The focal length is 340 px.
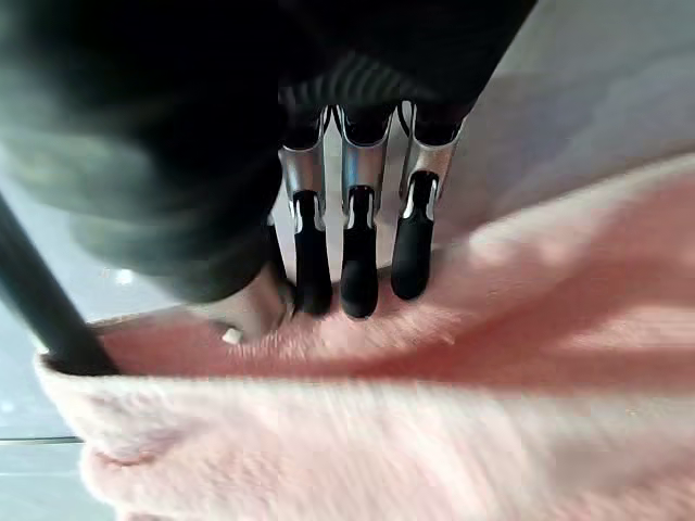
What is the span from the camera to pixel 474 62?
73 mm

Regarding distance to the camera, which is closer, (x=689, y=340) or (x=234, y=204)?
(x=234, y=204)

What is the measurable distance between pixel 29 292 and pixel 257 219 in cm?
8.9

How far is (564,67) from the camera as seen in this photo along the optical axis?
0.13m

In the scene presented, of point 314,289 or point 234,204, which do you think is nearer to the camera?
point 234,204

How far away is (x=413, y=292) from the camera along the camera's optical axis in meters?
0.13

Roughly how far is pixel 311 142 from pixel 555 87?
0.338ft

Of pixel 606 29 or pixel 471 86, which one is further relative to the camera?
pixel 606 29

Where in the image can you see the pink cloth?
(436, 413)

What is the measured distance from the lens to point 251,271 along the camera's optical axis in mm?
92

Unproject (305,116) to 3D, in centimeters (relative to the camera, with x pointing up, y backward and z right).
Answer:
(4.9, -10.6, -0.7)

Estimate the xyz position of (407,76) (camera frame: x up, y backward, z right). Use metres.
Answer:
(0.042, -0.073, 0.016)

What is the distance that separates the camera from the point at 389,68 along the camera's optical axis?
0.07 metres

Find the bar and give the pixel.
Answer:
[39,304]

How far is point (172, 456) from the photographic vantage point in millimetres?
117

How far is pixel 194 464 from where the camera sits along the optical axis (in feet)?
0.38

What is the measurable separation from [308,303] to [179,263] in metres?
0.06

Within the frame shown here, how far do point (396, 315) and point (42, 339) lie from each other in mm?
121

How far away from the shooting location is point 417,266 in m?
0.13
